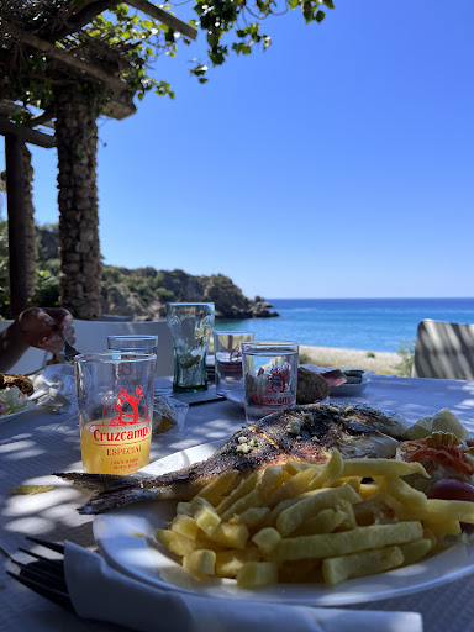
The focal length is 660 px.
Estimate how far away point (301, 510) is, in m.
0.44
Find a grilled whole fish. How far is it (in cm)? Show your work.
Location: (258, 453)
Edge pixels: (80, 507), (396, 419)
Size in pixels = √((396 - 80)² + (507 - 419)²) = 328 px
Real size ≈ 27.4 cm
Depth = focal length × real size / size in pixels = 660 × 27.4 / 328 = 55.1 cm
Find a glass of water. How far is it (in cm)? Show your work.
Location: (190, 343)
Edge pixels: (189, 391), (190, 303)
Size in pixels = √((190 - 189)² + (391 - 303)²) = 88 px
Real size ≈ 12.0 cm
Depth = focal length × real size / size in pixels = 660 × 12.0 / 88 = 90.0 cm
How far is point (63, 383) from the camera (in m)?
0.86
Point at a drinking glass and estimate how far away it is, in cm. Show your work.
Location: (115, 410)
Edge pixels: (114, 473), (116, 351)
Size in pixels = √((116 - 114)² + (473 - 351)²) = 122 px
Real size ≈ 10.7 cm
Depth = focal length × real size / size in pixels = 660 × 10.7 / 122 = 57.9 cm
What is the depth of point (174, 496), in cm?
48.5
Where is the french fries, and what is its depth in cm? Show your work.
Location: (310, 522)
Edge pixels: (157, 535), (473, 510)
Size in pixels = √((473 - 157)² + (535 - 510)²) = 317 px
Real size ≈ 21.2 cm
Depth = focal length × real size / size in pixels = 660 × 21.2 / 317 = 44.1 cm
